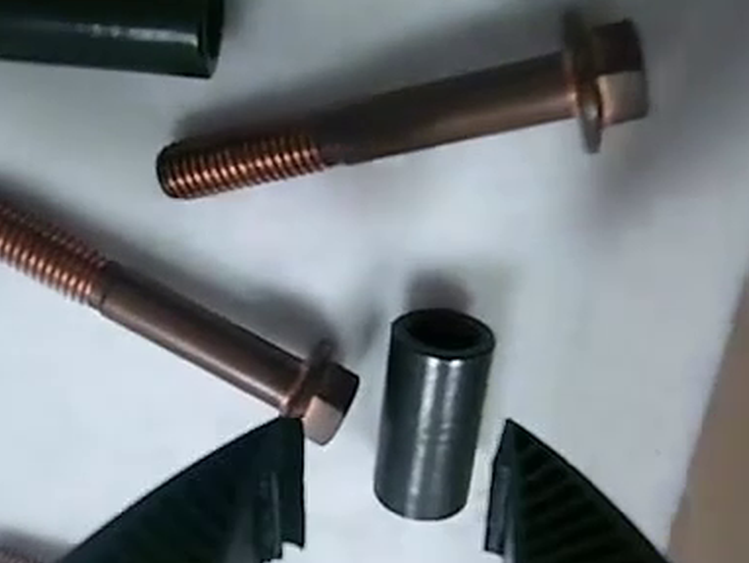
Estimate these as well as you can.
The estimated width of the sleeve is 0.7in.
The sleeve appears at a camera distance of 5.7in.
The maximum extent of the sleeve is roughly 1.5in.
